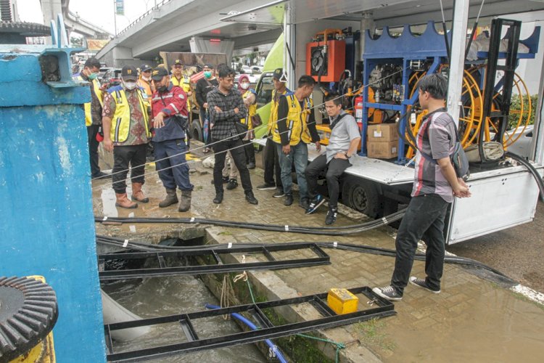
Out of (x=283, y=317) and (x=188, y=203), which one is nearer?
(x=283, y=317)

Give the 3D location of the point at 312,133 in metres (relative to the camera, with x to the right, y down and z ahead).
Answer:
(0.61, -0.70, 6.27)

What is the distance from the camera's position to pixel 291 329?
3131 millimetres

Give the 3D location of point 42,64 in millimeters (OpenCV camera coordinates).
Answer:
(-904, -461, 1668)

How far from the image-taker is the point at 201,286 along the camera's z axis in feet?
17.4

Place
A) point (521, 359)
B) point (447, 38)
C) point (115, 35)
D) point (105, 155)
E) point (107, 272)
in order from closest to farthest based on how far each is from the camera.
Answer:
point (521, 359) → point (107, 272) → point (447, 38) → point (105, 155) → point (115, 35)

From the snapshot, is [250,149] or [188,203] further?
[250,149]

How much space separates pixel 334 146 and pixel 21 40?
12.5 feet

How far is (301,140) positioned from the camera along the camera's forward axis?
6.02 meters

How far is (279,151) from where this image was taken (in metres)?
6.34

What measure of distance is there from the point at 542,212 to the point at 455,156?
15.2ft

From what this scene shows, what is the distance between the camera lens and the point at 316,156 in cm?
659

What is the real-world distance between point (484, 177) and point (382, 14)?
3.53 meters

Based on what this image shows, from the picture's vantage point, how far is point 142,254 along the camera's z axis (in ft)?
13.7

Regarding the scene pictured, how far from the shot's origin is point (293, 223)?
18.3 feet

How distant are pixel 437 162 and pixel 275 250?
1974 millimetres

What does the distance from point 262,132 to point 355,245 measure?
3.98 meters

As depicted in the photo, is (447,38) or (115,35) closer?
(447,38)

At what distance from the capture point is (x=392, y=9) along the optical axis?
21.3 feet

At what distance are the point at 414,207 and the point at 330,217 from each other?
6.64ft

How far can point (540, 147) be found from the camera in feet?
18.5

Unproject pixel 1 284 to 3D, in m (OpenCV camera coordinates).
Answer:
(-0.80, 0.30, 1.26)

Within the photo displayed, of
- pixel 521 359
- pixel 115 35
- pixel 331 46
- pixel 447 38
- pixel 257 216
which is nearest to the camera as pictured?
pixel 521 359
